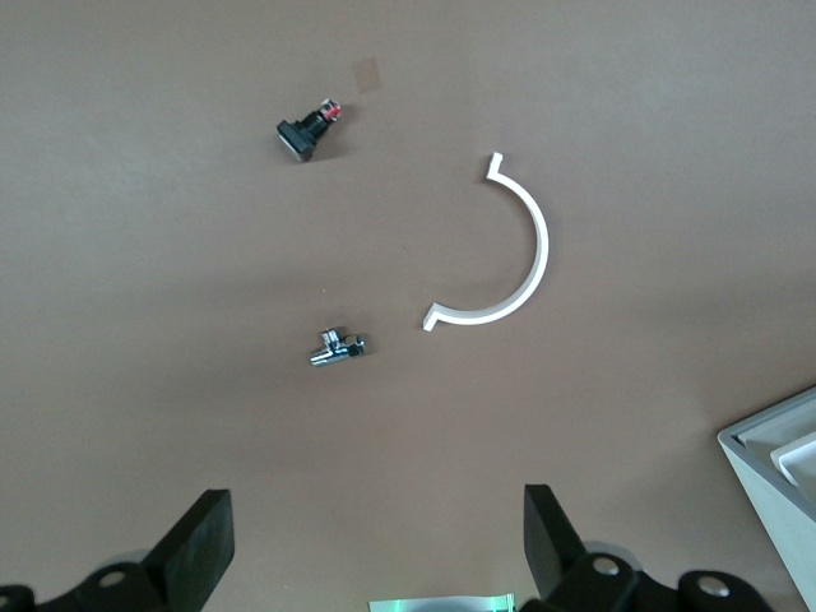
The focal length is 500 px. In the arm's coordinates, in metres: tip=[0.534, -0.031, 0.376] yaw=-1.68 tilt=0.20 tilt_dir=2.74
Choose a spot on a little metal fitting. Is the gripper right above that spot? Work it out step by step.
Little metal fitting: at (338, 347)
Where the gripper would land: (421, 271)
Gap right in the picture: about -0.091 m
Gap up in the picture: about -0.078 m
Picture right, in the arm's axes = (cos(yaw), sin(yaw)) = (cos(-1.68), sin(-1.68)) = (-0.109, -0.994)
Picture up, in the arm's axes = (-sin(yaw), cos(yaw)) = (0.994, -0.109)
Move = gap right * picture right + gap up * picture up = -0.091 * (-0.109, -0.994) + (-0.078) * (0.994, -0.109) = (-0.068, 0.099) m
Goal = tip + move = (0.534, -0.031) + (-0.068, 0.099) = (0.466, 0.068) m
Length of the move = sqrt((-0.068)^2 + 0.099^2) = 0.120 m
Lined up (within 0.02 m)? 0.120 >= 0.02, so no
